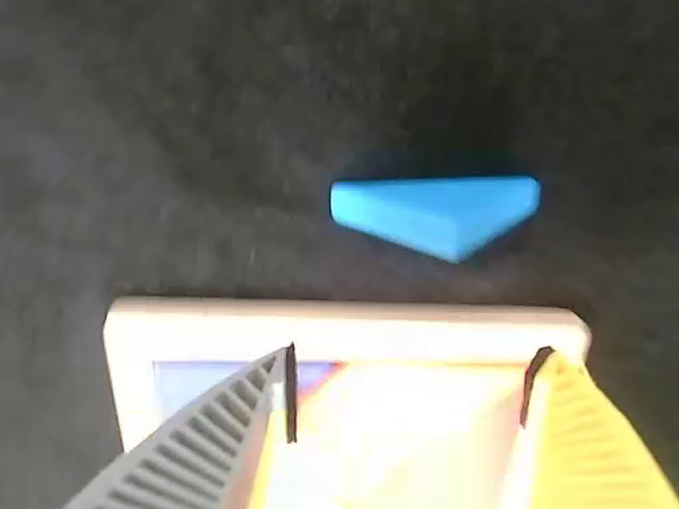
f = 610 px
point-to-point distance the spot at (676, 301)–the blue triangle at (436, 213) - 7.1 cm
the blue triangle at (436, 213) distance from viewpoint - 13.1 cm
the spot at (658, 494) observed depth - 8.7 cm
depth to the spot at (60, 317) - 15.4 cm
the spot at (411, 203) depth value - 13.4 cm
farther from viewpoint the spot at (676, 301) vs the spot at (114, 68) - the spot at (676, 301)
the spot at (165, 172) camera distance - 13.5 cm
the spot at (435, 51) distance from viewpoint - 12.5 cm
